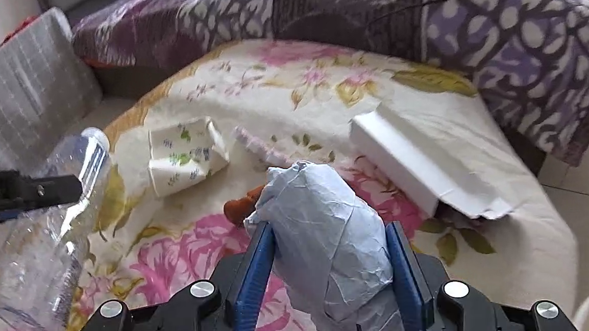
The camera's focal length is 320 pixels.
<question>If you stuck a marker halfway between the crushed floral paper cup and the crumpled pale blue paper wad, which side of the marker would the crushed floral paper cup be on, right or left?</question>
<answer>left</answer>
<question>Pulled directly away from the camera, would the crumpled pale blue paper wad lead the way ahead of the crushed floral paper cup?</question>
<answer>no</answer>
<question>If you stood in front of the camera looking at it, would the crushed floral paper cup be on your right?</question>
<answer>yes</answer>
